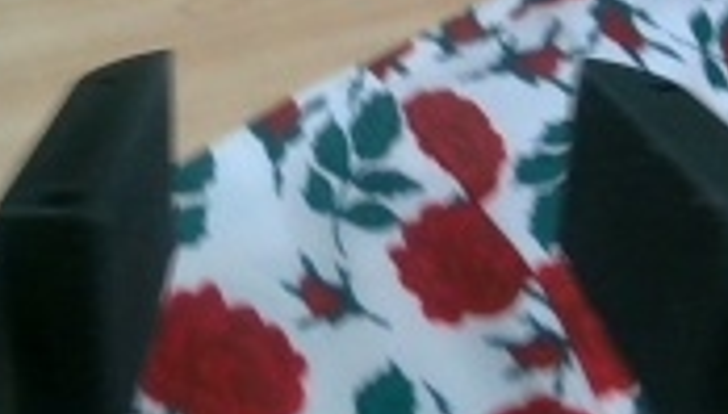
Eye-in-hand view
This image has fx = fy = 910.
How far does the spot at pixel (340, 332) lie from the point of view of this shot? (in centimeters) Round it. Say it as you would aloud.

twenty-one centimetres

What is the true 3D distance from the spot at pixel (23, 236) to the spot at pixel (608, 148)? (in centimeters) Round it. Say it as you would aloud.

six centimetres

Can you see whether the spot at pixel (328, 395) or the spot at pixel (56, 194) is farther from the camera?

the spot at pixel (328, 395)

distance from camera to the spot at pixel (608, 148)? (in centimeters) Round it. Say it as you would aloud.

ten centimetres

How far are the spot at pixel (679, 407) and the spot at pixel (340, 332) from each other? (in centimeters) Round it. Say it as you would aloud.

thirteen centimetres

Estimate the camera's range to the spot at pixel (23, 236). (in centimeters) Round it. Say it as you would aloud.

seven centimetres

